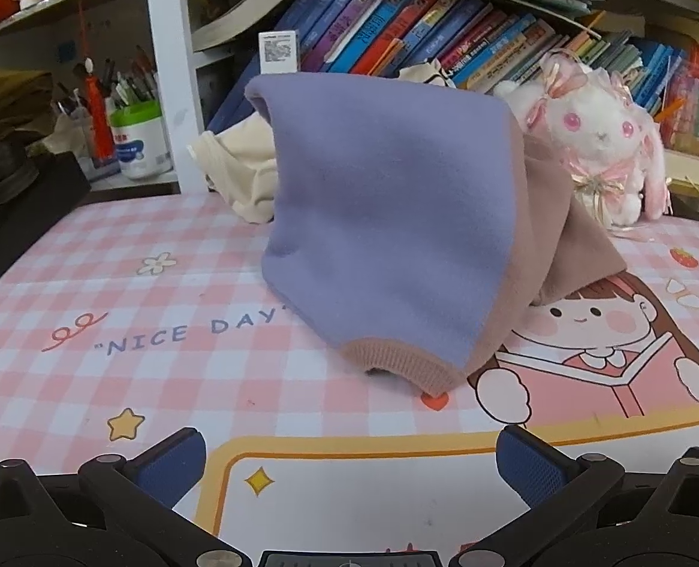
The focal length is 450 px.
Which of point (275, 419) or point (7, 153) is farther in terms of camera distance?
point (7, 153)

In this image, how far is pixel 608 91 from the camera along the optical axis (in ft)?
1.235

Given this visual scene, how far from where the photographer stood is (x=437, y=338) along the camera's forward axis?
0.275 metres

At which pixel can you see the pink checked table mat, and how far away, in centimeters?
[51, 292], 37.2 centimeters

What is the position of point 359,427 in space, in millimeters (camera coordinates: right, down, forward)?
(6, 82, 247)

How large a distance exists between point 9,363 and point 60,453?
0.421 ft

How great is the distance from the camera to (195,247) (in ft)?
1.392

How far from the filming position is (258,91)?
0.298 meters

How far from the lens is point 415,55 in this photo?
0.509 m

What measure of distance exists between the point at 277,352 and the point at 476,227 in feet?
0.513

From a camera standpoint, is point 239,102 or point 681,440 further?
point 239,102

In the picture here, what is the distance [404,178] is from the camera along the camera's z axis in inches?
11.36

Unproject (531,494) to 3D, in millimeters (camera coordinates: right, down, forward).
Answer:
(52, 59, 109)

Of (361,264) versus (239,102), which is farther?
(239,102)

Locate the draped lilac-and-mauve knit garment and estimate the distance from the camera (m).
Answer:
[386,227], 0.313 m

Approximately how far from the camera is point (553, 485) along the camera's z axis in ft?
0.322

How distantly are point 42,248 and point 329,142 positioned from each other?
39.5 centimetres

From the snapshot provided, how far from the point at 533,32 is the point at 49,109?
2.341ft

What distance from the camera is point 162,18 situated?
0.409 meters
